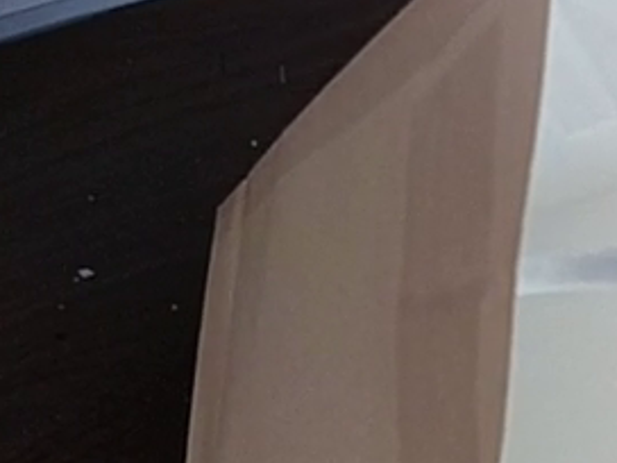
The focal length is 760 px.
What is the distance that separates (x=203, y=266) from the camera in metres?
0.449

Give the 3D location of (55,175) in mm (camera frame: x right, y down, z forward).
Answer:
(-155, -33, 452)

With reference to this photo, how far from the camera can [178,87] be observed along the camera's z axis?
1.641 feet

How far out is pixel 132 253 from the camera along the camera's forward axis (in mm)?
442

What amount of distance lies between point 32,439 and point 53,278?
9.2 cm

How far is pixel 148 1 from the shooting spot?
0.528 m

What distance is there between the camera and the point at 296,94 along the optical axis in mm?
519

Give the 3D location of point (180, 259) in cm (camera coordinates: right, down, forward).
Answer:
(-7.6, 1.7, 44.7)

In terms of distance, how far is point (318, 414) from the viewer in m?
0.158

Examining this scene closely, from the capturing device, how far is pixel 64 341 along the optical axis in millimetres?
409

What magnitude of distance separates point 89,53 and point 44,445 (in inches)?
10.07

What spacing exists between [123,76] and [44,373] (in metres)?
0.203

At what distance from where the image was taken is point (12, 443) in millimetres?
378

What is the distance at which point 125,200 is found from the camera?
45.5 cm

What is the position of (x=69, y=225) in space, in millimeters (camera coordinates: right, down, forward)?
(-142, -3, 440)
